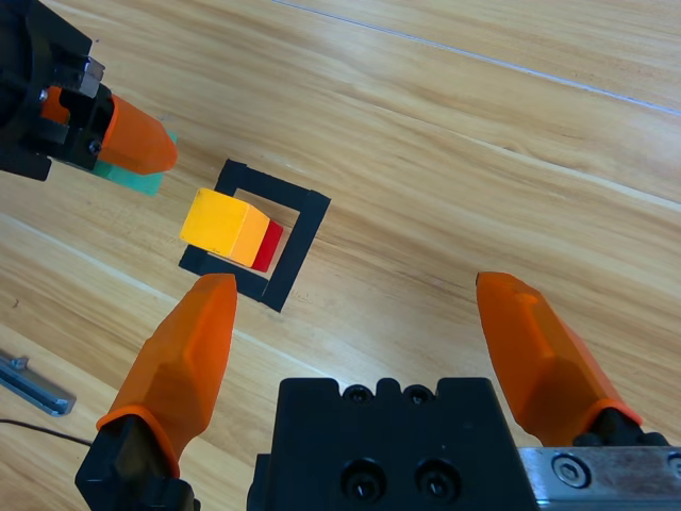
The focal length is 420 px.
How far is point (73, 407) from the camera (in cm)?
36.1
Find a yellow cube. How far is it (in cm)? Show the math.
Location: (223, 224)
Edges: (190, 212), (262, 240)
Size in the image = sqrt((262 - 190)^2 + (240 - 212)^2) = 77 px
Actual size ≈ 5.2 cm
Distance = focal length * actual size / size in the image = 420 * 5.2 / 77 = 28.4 cm
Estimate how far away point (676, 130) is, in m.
0.305
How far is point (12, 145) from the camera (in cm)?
16.2
